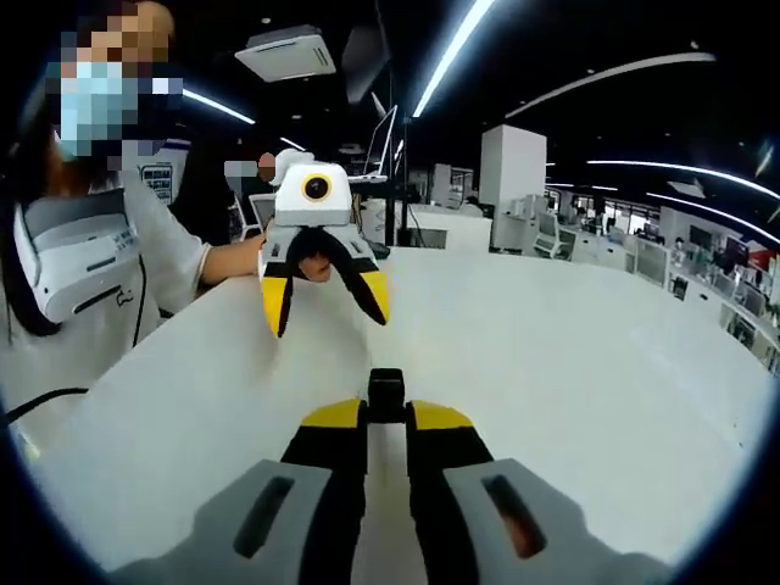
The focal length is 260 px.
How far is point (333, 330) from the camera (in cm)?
25.0
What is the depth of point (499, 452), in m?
0.120
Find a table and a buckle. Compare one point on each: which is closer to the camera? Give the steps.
Table: at (586, 366), depth ≈ 19.1 cm
Buckle: at (385, 388), depth ≈ 13.5 cm
Compare the depths: 13.5 < 19.1
Closer to the camera: buckle
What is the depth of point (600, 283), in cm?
48.4
